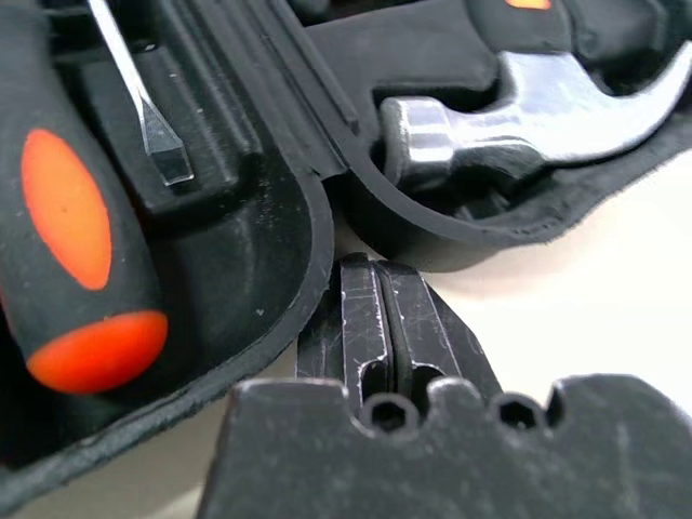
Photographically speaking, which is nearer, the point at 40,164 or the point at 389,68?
the point at 40,164

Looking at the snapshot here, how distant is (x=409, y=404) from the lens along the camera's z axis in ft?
0.18

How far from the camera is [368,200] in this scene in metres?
0.09

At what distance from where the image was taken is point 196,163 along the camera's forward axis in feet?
0.32

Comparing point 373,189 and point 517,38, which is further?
point 517,38

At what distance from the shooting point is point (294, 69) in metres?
0.10

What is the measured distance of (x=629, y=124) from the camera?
11.9cm

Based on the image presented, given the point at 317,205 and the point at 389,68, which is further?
the point at 389,68

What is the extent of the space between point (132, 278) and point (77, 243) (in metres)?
0.01

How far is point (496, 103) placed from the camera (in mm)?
116

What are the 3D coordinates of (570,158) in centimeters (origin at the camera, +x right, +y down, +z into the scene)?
(6.0, -2.6, 11.2)

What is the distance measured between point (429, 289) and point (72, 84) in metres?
0.10

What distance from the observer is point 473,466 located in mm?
42

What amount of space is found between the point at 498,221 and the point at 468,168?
0.051ft

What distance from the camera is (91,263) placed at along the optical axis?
77 millimetres

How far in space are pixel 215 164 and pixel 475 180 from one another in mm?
66

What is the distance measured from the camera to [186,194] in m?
0.10

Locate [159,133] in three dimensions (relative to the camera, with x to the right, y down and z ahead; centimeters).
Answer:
(-4.4, -3.0, 10.2)

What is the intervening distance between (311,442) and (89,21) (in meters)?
0.12

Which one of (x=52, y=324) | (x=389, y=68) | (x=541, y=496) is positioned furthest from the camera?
(x=389, y=68)

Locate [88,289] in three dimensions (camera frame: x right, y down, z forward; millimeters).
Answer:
(-46, 6, 75)

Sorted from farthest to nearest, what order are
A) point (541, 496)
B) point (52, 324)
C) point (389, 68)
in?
point (389, 68), point (52, 324), point (541, 496)

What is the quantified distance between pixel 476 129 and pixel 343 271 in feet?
0.17
